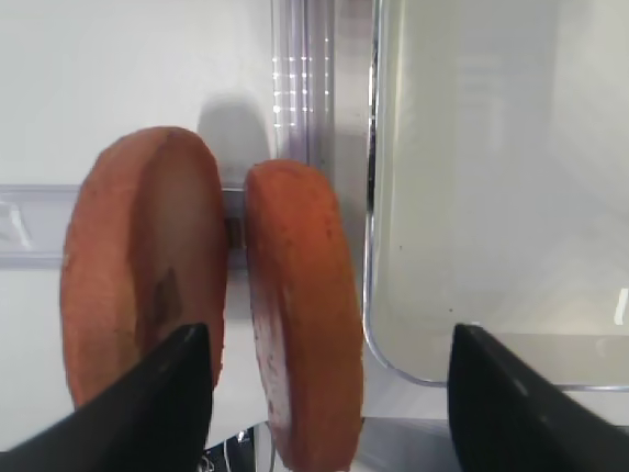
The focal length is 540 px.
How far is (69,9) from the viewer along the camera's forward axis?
192 millimetres

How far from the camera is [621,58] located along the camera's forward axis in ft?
0.605

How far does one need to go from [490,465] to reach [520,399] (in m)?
0.018

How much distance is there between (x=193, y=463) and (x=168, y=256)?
0.052m

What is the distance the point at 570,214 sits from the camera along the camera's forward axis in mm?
204

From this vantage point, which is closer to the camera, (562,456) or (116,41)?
(562,456)

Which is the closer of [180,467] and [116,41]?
[180,467]

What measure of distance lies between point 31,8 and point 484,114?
0.548 feet

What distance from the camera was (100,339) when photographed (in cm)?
12.0

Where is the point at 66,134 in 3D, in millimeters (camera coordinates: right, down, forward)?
(-94, -39, 207)

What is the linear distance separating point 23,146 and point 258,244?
0.397 ft

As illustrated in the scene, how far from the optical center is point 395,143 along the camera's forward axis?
0.200m

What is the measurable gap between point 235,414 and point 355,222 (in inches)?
4.30

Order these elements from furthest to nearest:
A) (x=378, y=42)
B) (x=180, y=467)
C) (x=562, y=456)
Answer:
1. (x=378, y=42)
2. (x=180, y=467)
3. (x=562, y=456)

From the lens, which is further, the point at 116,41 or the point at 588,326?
the point at 588,326

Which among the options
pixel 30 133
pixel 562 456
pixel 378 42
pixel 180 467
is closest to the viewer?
pixel 562 456

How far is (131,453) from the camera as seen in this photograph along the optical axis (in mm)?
78

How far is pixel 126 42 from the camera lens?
195 mm

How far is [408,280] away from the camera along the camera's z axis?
0.218 m

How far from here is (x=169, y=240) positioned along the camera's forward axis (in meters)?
0.141

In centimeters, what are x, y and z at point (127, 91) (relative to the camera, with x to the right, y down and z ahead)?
(-6.9, -5.4, 20.0)

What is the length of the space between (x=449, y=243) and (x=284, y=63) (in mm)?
93

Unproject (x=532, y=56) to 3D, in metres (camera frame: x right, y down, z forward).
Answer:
(0.077, -0.063, 0.187)
